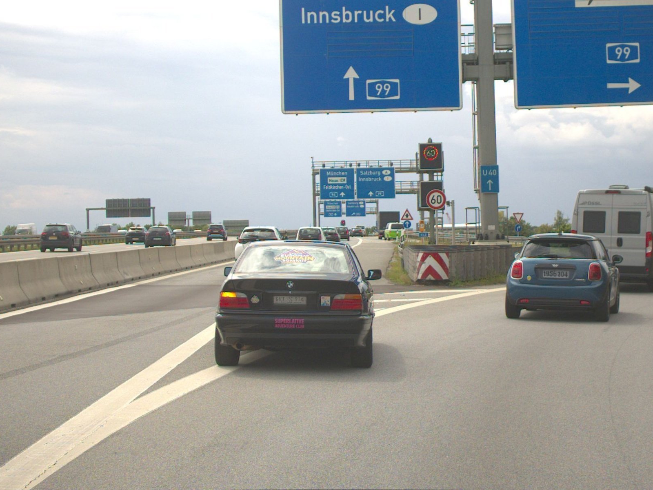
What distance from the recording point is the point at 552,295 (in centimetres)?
2276

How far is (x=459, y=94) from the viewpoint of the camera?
44.5 meters

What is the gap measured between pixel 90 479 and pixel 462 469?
7.58ft

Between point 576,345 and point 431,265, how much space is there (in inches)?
648

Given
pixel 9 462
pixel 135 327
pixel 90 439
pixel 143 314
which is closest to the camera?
pixel 9 462

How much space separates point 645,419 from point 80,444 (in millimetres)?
4543

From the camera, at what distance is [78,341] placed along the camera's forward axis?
18.2m

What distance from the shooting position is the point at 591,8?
1749 inches

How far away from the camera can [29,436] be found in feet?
33.2

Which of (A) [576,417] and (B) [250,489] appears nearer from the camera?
(B) [250,489]

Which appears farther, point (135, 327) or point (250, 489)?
point (135, 327)

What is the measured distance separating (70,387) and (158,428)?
2919mm

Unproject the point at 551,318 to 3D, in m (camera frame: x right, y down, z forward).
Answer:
(3.82, 1.24, 23.69)

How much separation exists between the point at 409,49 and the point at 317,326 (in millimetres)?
31592

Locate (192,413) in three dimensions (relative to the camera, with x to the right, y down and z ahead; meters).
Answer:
(-1.08, 1.35, 11.26)

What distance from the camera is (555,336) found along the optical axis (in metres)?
19.9

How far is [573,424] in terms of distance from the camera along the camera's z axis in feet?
35.9

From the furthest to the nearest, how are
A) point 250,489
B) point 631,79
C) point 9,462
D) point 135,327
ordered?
point 631,79, point 135,327, point 9,462, point 250,489

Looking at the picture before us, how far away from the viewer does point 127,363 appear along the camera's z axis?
15.4 metres

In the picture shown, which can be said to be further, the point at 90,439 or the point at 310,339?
the point at 310,339

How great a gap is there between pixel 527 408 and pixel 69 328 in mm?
10073

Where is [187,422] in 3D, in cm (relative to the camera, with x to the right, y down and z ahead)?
(-106, 135, 1068)

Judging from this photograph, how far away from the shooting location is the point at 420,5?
44507 millimetres
